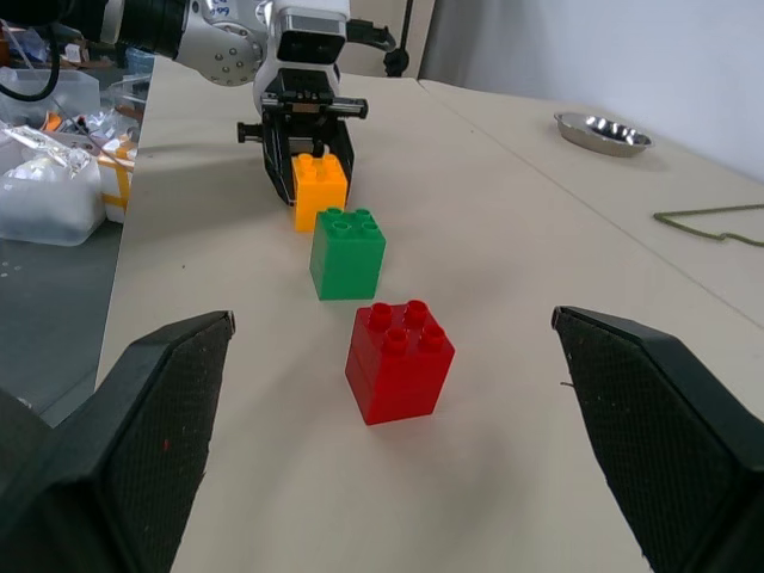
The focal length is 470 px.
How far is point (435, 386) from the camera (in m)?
0.191
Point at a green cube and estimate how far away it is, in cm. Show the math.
Location: (349, 239)
Edges: (346, 298), (349, 211)
Apparent size = √((349 - 346)² + (298 - 211)²) = 87 px
Real size ≈ 4.8 cm
Distance from the camera = focal length × real size / apparent size = 470 × 4.8 / 87 = 25.9 cm
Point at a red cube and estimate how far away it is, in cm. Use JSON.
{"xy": [401, 352], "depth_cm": 17.6}
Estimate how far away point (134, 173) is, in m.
0.329
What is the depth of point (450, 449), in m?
0.190
